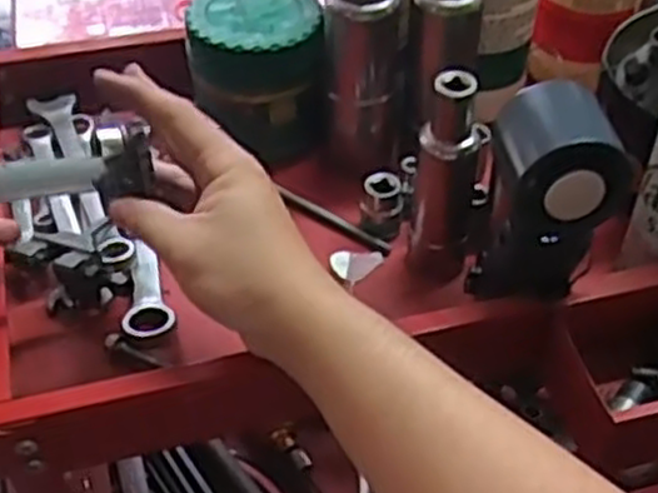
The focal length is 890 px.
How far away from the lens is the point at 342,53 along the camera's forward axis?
627mm

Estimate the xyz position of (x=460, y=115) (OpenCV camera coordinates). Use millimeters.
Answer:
(78, -75, 529)

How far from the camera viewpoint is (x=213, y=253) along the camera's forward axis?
0.44 m

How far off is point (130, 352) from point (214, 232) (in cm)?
14.5

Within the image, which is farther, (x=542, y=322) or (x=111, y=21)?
(x=111, y=21)

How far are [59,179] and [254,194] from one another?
0.11m

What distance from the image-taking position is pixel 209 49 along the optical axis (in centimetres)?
64.5

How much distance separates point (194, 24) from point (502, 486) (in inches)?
16.85

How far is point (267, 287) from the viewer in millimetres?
436

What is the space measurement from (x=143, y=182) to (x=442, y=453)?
0.23 m

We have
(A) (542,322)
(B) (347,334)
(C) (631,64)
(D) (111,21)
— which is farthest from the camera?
(D) (111,21)

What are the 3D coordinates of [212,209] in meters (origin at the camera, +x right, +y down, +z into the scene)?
(-0.058, -0.017, 0.452)

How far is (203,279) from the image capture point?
44.9 cm

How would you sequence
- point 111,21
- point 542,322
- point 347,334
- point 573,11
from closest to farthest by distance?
point 347,334 → point 542,322 → point 573,11 → point 111,21

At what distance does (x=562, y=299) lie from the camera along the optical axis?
50.3 centimetres

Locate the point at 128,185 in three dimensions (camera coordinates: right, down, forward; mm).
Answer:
(-107, -31, 491)

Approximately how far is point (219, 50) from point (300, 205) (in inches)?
4.73

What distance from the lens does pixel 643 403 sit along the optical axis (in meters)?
0.50

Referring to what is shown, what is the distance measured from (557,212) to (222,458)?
0.47 metres

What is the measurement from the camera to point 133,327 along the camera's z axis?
0.56 meters

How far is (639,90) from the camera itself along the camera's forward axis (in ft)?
1.87

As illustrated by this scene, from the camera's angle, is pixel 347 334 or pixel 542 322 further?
pixel 542 322
